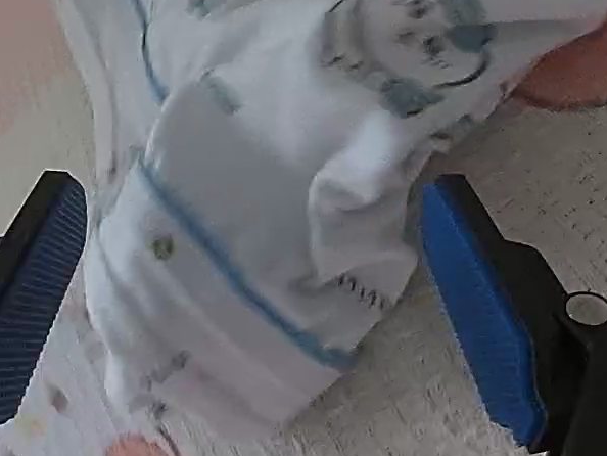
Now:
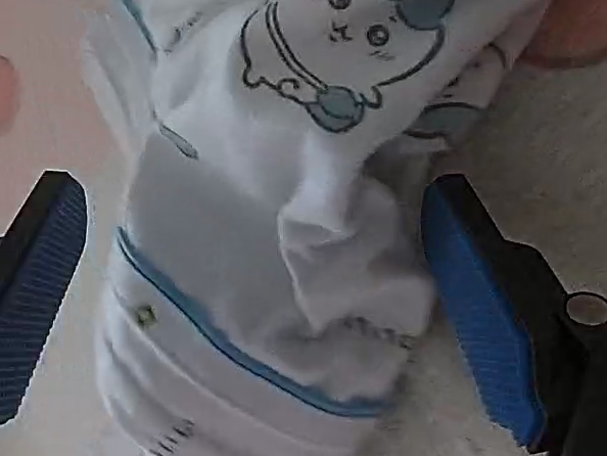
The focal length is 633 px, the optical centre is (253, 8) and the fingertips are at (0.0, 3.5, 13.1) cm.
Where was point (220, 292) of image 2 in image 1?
[240, 236]
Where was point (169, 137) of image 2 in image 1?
[214, 88]
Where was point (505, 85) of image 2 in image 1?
[497, 110]
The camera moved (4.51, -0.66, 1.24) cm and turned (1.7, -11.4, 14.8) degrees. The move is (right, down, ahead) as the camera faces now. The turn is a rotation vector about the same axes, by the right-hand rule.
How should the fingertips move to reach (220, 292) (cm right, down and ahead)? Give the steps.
Same point in image 1: (240, 236)
Lens distortion: large, but it mostly cancels out here
With the camera's turn undone = (240, 236) rotated by (-1.7, 11.4, -14.8) degrees = (430, 242)
Shift in x = 430 - 220 = 210 px
Pixels from centre = 430 - 253 = 177 px
Depth = (focal length * move right - pixels from centre * move ahead) / shift = (633 * 4.51 - 177 * 1.24) / 210 = (2854.83 - 219.48) / 210 = 2635.35 / 210 = 12.5 cm
Right of the camera ~ -0.7 cm
Down from the camera ~ 6.0 cm
From the fingertips = (right, down, depth) - fingertips = (-0.7, 6.0, 12.5) - (0.0, 3.5, 13.1) = (-0.7, 2.5, -0.6) cm
If I closed now, would that point be between the fingertips? no
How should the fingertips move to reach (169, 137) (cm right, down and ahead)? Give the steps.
Same point in image 1: (214, 88)
Lens distortion: small
With the camera's turn undone = (214, 88) rotated by (-1.7, 11.4, -14.8) degrees = (364, 99)
Shift in x = 364 - 169 = 195 px
Pixels from centre = 364 - 253 = 111 px
Depth = (focal length * move right - pixels from centre * move ahead) / shift = (633 * 4.51 - 111 * 1.24) / 195 = (2854.83 - 137.64) / 195 = 2717.19 / 195 = 13.9 cm
Right of the camera = (x - centre x) * depth / focal length = (169 - 253) * 13.9 / 633 = -1.8 cm
Down from the camera = (y - centre y) * depth / focal length = (137 - 8) * 13.9 / 633 = 2.8 cm
From the fingertips = (right, down, depth) - fingertips = (-1.8, 2.8, 13.9) - (0.0, 3.5, 13.1) = (-1.8, -0.7, 0.8) cm
If I closed now, would that point be between the fingertips? maybe
